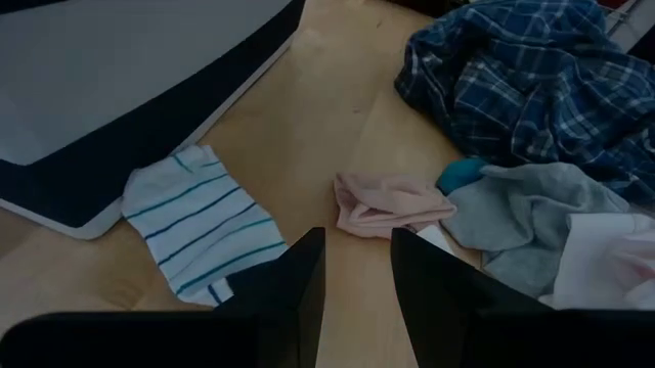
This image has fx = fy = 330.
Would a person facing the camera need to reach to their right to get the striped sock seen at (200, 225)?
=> yes
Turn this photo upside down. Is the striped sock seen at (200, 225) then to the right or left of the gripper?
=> right
